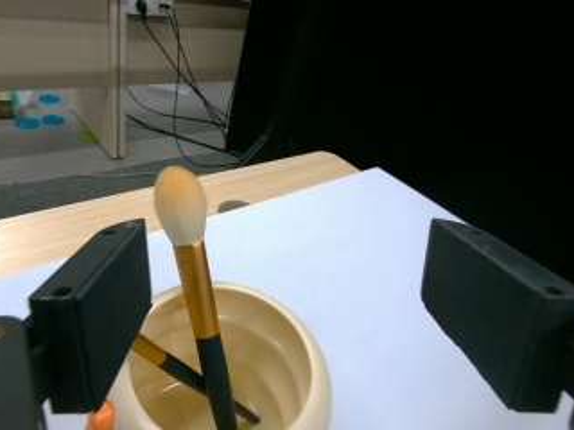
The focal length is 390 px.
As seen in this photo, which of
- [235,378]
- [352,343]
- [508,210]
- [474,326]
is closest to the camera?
[474,326]

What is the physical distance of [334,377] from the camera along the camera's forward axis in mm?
286

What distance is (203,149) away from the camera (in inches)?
71.80

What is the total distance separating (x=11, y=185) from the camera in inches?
51.21

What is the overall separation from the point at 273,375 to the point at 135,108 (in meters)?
2.06

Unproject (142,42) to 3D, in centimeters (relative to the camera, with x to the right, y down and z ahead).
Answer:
(-52.7, -63.2, 137.7)

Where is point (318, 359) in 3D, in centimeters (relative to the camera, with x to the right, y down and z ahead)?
(1.4, 6.5, 17.7)

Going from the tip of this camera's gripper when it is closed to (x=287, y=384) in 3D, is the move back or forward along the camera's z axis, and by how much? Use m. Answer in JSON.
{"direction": "forward", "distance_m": 0.083}

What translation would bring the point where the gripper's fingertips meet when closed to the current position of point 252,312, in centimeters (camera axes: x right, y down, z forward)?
(-1.9, 4.3, 8.6)

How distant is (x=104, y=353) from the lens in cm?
7.2

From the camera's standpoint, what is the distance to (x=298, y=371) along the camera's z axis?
0.18 meters

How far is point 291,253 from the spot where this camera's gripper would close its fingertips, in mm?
275

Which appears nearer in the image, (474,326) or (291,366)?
(474,326)

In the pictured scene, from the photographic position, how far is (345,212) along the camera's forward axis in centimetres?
47.2

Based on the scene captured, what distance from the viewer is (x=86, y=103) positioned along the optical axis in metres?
1.63

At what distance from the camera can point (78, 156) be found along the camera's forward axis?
5.048 feet

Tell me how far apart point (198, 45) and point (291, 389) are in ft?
5.18

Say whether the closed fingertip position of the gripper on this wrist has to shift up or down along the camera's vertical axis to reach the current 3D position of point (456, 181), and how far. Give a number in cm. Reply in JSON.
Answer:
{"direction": "up", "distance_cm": 9.0}

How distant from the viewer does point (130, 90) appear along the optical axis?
2.10 meters

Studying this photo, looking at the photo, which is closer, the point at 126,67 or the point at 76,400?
the point at 76,400

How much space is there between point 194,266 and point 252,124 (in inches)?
53.29

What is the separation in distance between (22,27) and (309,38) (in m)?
0.88

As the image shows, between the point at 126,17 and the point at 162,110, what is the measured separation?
78.2 centimetres

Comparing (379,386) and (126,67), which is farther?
(126,67)

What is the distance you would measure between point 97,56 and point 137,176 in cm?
46.0

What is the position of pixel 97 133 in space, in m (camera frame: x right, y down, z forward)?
(-0.820, -0.354, 1.623)

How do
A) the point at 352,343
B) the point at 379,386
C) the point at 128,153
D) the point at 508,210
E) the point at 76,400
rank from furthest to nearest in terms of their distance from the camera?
the point at 128,153, the point at 508,210, the point at 352,343, the point at 379,386, the point at 76,400
